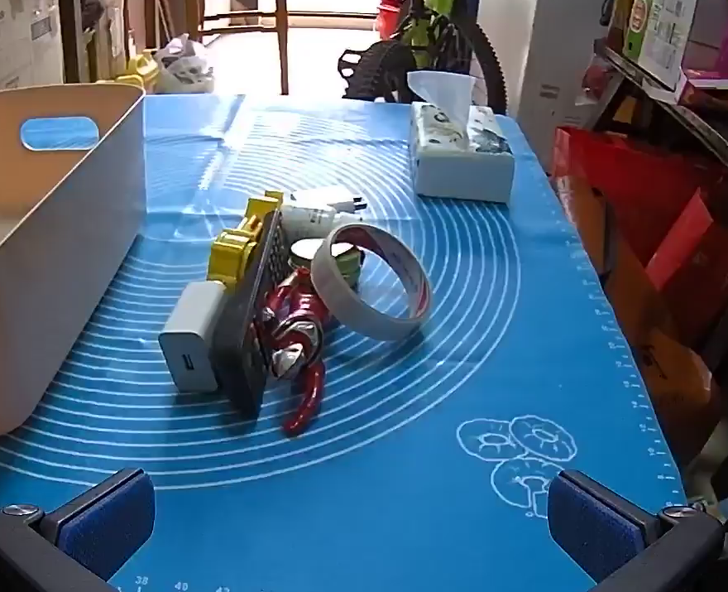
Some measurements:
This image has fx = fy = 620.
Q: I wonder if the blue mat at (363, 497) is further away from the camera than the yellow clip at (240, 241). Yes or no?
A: No.
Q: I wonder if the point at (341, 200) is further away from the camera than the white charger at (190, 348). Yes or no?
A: Yes.
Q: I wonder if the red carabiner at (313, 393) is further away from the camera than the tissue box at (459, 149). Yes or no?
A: No.
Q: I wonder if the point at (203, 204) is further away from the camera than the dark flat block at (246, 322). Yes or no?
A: Yes.
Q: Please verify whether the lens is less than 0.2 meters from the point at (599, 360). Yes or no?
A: No.
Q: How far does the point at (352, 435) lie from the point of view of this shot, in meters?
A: 0.332 meters.
